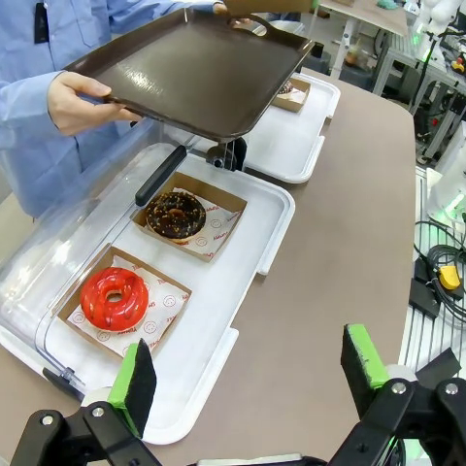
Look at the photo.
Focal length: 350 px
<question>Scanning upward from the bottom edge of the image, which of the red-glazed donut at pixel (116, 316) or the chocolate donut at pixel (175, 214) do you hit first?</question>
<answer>The red-glazed donut.</answer>
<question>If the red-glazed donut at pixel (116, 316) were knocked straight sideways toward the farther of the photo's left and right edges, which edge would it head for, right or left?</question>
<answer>Right.</answer>
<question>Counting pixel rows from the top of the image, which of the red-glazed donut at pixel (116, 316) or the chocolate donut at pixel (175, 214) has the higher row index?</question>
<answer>The red-glazed donut.</answer>
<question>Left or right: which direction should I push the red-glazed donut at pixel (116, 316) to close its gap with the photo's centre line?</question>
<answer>Right.</answer>
